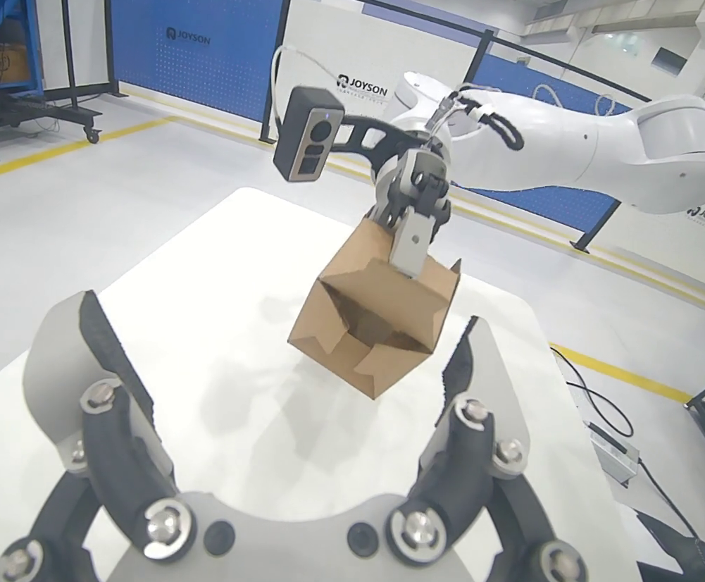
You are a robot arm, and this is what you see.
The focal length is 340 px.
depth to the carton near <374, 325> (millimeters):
226
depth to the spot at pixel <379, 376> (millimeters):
235
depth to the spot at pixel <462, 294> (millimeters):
619
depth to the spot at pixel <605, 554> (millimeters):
321
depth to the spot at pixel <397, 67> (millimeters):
2530
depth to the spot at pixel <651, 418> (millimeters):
1616
